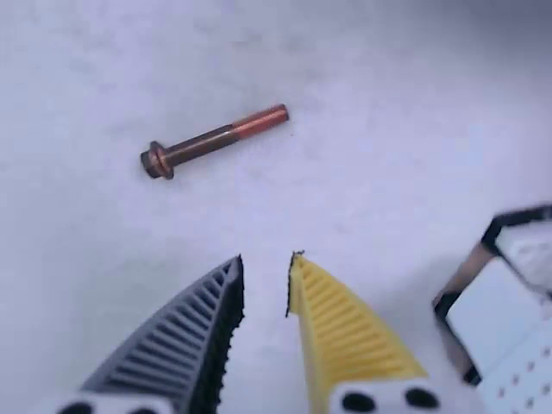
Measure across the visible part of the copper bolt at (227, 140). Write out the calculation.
True size ~ 7.3 cm
Opposite edges: (142, 166), (276, 126)
Apparent size = sqrt((276 - 142)**2 + (166 - 126)**2) = 140 px
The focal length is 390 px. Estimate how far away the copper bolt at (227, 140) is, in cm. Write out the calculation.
Depth = focal length * true size / apparent size = 390 * 7.3 / 140 = 20.3 cm
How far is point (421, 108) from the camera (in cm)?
19.3
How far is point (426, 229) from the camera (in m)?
0.22
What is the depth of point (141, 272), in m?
0.23
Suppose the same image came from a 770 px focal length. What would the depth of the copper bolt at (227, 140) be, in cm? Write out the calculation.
Depth = focal length * true size / apparent size = 770 * 7.3 / 140 = 40.1 cm
